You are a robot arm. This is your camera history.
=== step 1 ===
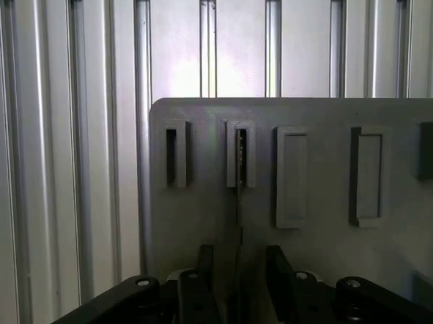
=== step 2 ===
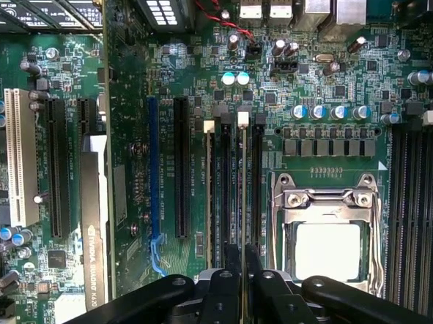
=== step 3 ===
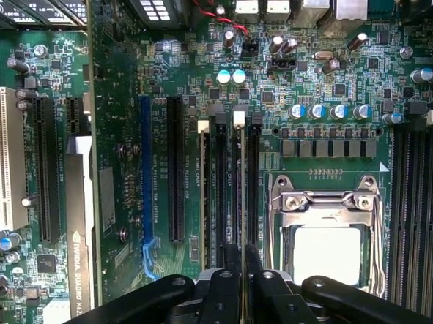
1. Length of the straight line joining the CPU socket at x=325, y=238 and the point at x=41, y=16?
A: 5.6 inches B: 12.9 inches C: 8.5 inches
C
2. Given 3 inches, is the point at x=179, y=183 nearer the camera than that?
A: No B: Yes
A
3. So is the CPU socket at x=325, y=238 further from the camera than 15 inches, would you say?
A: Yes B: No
B
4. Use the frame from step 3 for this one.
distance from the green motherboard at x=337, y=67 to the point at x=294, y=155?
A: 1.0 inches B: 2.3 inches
B
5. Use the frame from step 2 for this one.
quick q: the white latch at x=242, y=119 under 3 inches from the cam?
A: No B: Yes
A
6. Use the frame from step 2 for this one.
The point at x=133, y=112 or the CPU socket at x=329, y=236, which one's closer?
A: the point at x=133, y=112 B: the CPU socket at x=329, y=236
A
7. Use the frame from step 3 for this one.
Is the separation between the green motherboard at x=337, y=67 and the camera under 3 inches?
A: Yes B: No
B
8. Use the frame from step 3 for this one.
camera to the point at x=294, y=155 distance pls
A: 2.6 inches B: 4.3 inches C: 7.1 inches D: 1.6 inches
C
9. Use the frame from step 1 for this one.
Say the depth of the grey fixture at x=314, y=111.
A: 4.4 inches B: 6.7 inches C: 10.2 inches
B
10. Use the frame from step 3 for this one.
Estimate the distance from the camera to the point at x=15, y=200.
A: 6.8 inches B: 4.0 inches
A
